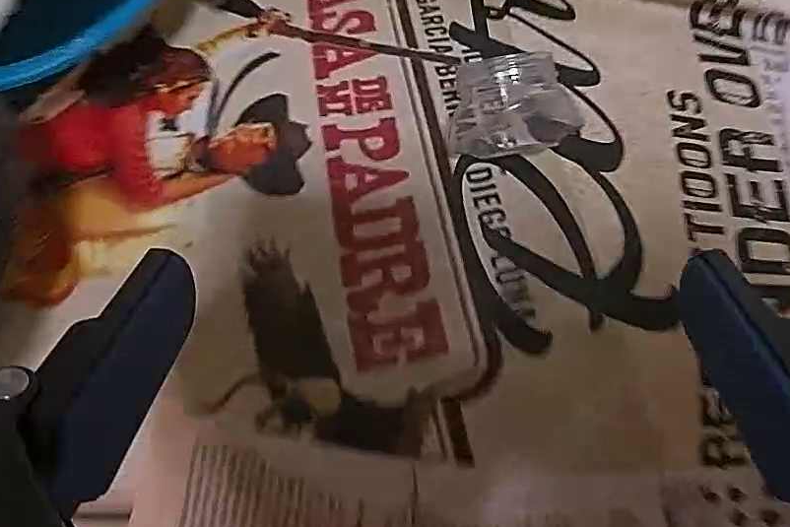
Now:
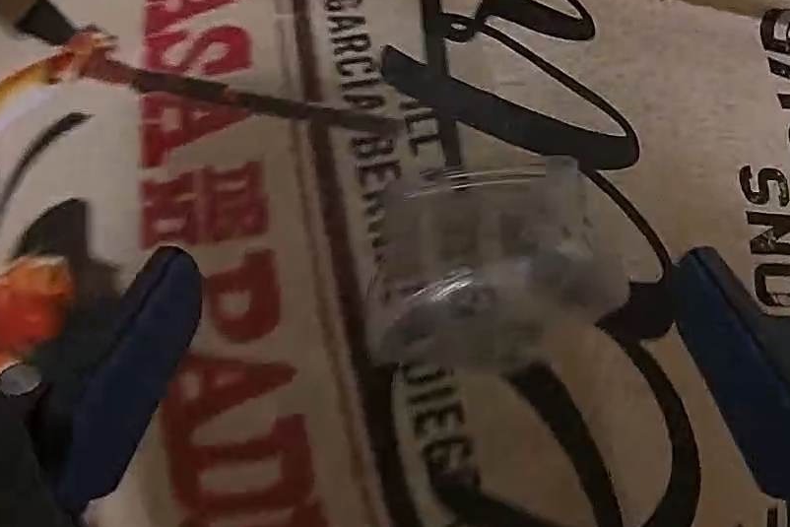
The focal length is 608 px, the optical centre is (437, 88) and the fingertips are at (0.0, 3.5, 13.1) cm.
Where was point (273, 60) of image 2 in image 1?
[387, 27]
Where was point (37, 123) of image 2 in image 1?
[245, 58]
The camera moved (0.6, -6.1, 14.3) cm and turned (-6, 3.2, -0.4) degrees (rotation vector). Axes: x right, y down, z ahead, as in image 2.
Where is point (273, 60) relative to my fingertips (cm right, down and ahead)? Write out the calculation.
Same point in image 1: (387, 27)
Lens distortion: small
Corrected for the turn = (387, 27) rotated by (6, -3.2, 0.4) degrees = (352, -39)
Disparity in y = -39 - 60 = -99 px
Pixels from centre = -39 - 88 = -127 px
Depth = (focal length * move down - pixels from centre * move ahead) / disparity = (608 * (-6.1) - (-127) * 14.3) / (-99) = (-3708.8 - (-1816.1)) / (-99) = -1892.7 / (-99) = 19.1 cm
Right of the camera = (x - centre x) * depth / focal length = (273 - 437) * 19.1 / 608 = -5.2 cm
Down from the camera = (y - centre y) * depth / focal length = (60 - 88) * 19.1 / 608 = -0.9 cm
From the fingertips = (right, down, depth) - fingertips = (-5.2, -0.9, 19.1) - (0.0, 3.5, 13.1) = (-5.2, -4.4, 6.0) cm
Would the fingertips close on that exact spot? no
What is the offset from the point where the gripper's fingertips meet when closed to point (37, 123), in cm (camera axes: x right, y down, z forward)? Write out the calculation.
Same point in image 1: (245, 58)
Lens distortion: too large to triangulate
Depth by eye ≈ 16.1 cm
Right of the camera ≈ -12.6 cm
Down from the camera ≈ 1.1 cm
From the fingertips = (right, down, depth) - fingertips = (-12.6, 1.1, 16.1) - (0.0, 3.5, 13.1) = (-12.6, -2.4, 3.0) cm
Would the fingertips close on that exact spot? no
